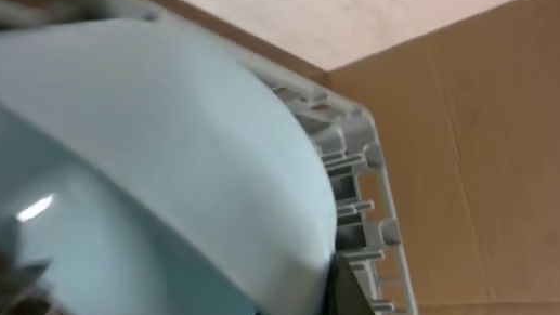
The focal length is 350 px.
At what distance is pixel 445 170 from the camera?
519 millimetres

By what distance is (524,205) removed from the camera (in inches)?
18.09

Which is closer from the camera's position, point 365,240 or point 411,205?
point 365,240

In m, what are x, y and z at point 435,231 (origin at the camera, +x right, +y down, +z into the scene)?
(0.239, 0.113, 0.522)

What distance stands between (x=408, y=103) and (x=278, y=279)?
1.757ft

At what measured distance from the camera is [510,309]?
1.520 ft

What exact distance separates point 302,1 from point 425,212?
357 millimetres

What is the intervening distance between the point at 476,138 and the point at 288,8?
12.83 inches

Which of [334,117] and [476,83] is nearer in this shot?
[334,117]

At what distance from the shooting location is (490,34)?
0.493 metres

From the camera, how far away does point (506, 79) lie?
1.571 feet

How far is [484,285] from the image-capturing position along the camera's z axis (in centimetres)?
48.2

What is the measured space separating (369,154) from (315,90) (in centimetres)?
13.9

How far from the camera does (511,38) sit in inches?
18.78

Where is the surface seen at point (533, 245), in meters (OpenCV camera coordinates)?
(0.344, 0.119, 0.451)

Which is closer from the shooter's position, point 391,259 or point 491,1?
point 391,259

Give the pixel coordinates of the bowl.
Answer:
(176, 161)

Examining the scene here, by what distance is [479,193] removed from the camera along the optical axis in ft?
1.614
